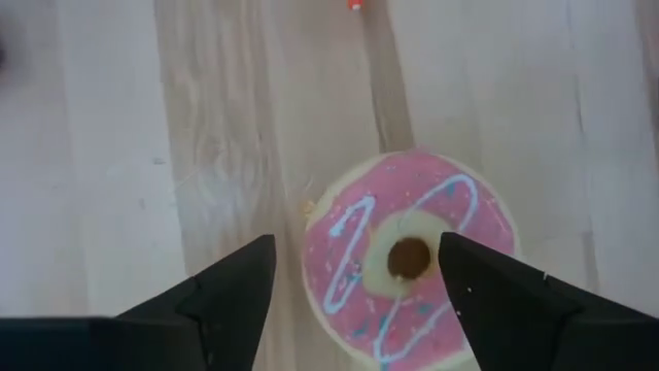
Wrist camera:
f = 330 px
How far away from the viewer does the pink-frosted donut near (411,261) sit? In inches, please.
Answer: 5 in
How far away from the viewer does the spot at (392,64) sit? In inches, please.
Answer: 6 in
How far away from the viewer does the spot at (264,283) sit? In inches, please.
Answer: 4 in
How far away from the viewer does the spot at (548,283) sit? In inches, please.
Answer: 3 in
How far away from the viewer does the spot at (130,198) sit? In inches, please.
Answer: 6 in
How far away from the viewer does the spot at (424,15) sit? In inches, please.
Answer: 6 in
